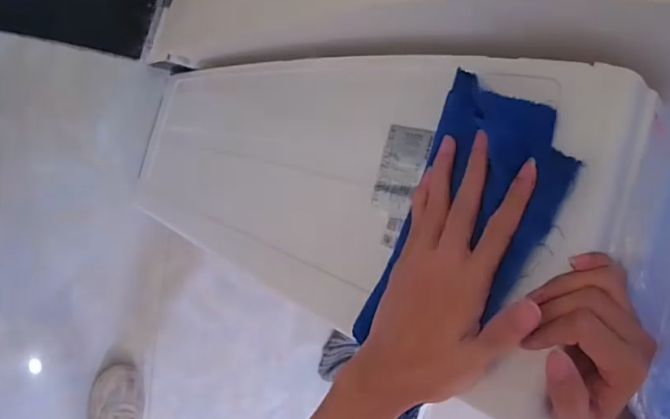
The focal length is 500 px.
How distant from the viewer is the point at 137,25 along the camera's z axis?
75.7cm

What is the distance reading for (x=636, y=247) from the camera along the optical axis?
0.862ft

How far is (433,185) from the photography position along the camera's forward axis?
13.15 inches

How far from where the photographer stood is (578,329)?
236mm

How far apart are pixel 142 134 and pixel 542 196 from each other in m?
0.720

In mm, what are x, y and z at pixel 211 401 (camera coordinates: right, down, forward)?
(-280, 415, 1023)

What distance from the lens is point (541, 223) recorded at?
28.4 centimetres

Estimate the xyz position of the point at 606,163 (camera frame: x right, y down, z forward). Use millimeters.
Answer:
(163, -32, 270)

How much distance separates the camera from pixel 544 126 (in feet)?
0.962

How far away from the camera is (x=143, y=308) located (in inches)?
34.98

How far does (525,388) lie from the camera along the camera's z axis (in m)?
0.272

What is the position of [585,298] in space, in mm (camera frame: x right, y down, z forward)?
(138, 47, 248)

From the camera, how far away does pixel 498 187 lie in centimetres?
30.2
